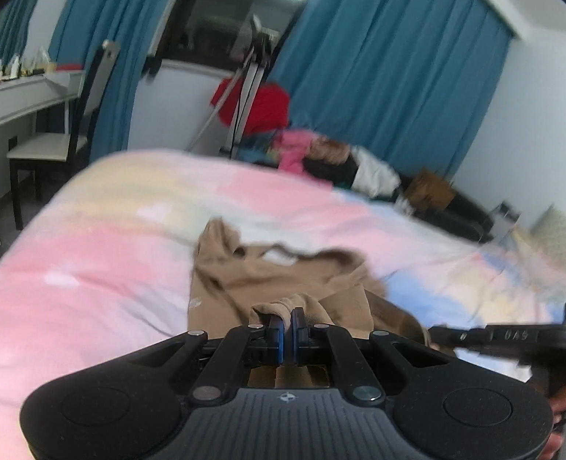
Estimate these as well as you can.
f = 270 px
How much deeper does point <285, 95> sit in the image than point <381, 233>? Tell me briefly.
Roughly 0.59 m farther from the camera.
I want the one farther from the camera, point <459, 102> or point <259, 109>. Answer in a sentence.
That's point <459, 102>.
Work out how far point <458, 60> is from the camera's viewpoint. Tell me briefly.
1.39 m, roughly.
What's the distance from my viewpoint to point <493, 249>? Answer in a sentence.
I'd say 1.05 m.
